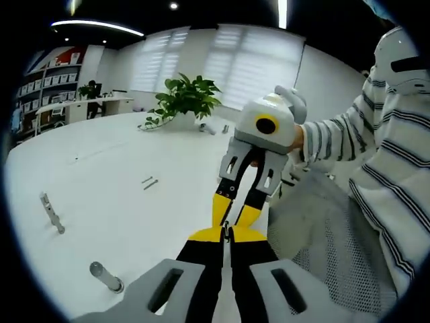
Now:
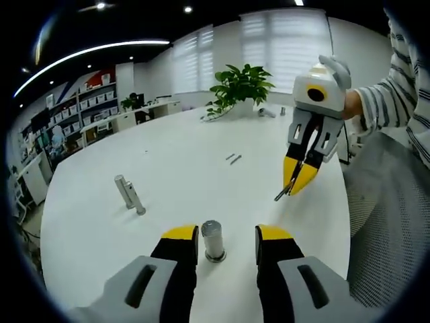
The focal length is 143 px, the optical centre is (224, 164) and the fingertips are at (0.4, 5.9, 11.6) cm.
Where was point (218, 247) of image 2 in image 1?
[112, 282]
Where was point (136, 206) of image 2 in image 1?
[57, 224]
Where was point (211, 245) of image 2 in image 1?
[104, 281]
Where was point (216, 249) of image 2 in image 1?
[110, 284]
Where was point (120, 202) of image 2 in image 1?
[46, 217]
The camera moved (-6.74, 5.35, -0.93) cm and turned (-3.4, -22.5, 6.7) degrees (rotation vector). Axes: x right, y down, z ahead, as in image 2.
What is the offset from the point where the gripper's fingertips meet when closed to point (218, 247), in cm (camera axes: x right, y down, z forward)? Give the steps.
In image 1: (112, 282)
Lens distortion: too large to triangulate
Depth by eye ≈ 13.4 cm
Right of the camera ≈ -0.7 cm
Down from the camera ≈ 8.9 cm
Offset = (right, down, depth) - fingertips = (-0.7, 8.9, 13.4) - (0.4, 5.9, 11.6) = (-1.1, 3.0, 1.8) cm
Between the fingers? no
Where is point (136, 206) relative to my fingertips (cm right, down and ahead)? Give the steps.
In image 1: (57, 224)
Lens distortion: too large to triangulate
Depth by eye ≈ 19.9 cm
Right of the camera ≈ -14.8 cm
Down from the camera ≈ 7.0 cm
Offset = (right, down, depth) - fingertips = (-14.8, 7.0, 19.9) - (0.4, 5.9, 11.6) = (-15.2, 1.1, 8.3) cm
Between the fingers? no
